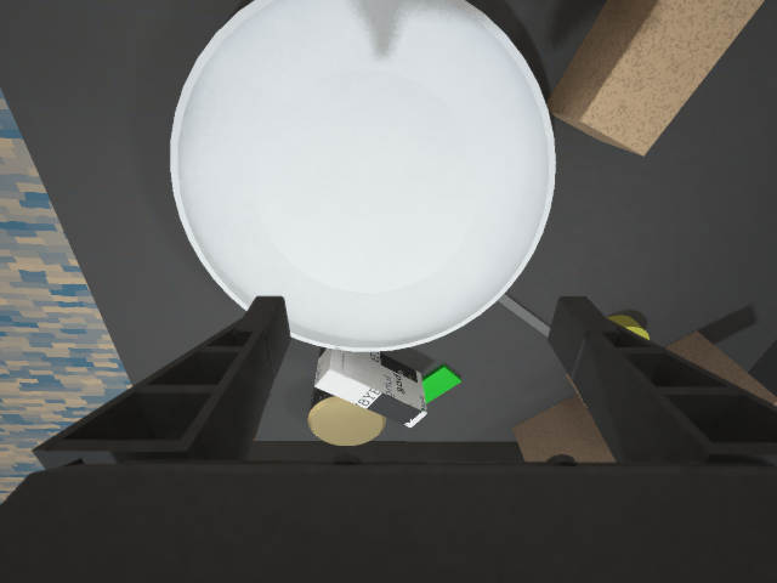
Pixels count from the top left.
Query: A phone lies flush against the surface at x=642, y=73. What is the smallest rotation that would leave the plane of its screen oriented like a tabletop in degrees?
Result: Around 0 degrees
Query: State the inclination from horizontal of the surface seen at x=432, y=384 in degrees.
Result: Around 1 degree
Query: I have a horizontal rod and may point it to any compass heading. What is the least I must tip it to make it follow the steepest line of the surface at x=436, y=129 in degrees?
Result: Around 0 degrees
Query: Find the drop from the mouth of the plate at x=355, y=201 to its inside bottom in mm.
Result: Around 30 millimetres
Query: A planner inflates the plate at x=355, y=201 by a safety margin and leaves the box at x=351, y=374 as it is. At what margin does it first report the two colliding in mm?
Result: Around 5 millimetres
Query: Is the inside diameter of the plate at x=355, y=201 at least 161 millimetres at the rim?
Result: Yep
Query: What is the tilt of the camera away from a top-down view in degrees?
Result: Around 33 degrees
